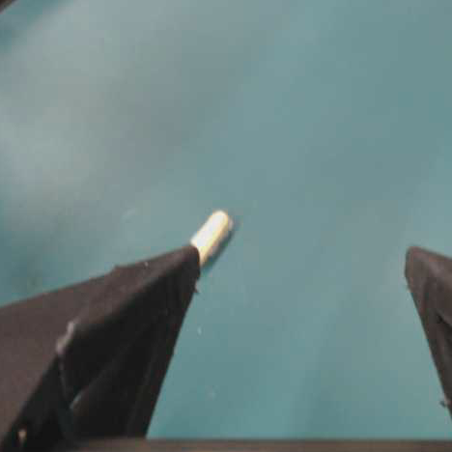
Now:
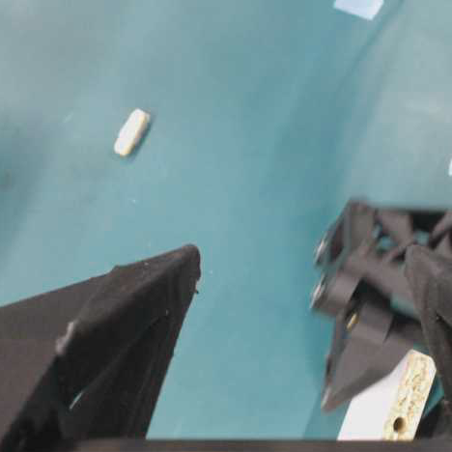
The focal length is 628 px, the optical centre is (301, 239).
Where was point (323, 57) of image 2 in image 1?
[449, 178]
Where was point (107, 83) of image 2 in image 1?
[185, 178]
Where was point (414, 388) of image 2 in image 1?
out of view
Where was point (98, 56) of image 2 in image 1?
[178, 147]
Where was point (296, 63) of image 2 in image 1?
[418, 181]
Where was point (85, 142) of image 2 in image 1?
[146, 245]
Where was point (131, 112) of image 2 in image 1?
[210, 215]
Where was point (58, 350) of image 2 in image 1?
on the gripper
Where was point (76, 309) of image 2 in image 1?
on the gripper
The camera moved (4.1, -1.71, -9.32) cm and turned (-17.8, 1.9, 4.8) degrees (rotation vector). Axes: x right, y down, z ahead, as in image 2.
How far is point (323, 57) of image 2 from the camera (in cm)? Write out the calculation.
Match in image 1: (449, 178)
Lens distortion: small
Corrected for the turn = (449, 178) rotated by (17.8, -1.9, -4.8) degrees = (424, -43)
Shift in x = 424 - 323 = 101 px
Pixels from centre = 424 - 301 = 123 px
Depth = (focal length * move right - pixels from centre * move ahead) / shift = (628 * 4.1 - 123 * (-9.32)) / 101 = (2574.8 - (-1146.36)) / 101 = 3721.16 / 101 = 36.8 cm
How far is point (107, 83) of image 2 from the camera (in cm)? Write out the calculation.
Match in image 1: (185, 178)
Lens distortion: small
Corrected for the turn = (185, 178) rotated by (17.8, -1.9, -4.8) degrees = (139, -21)
Shift in y = -21 - 83 = -104 px
Pixels from centre = -21 - 239 = -260 px
Depth = (focal length * move down - pixels from centre * move ahead) / shift = (628 * (-1.71) - (-260) * (-9.32)) / (-104) = (-1073.88 - 2423.2) / (-104) = -3497.08 / (-104) = 33.6 cm
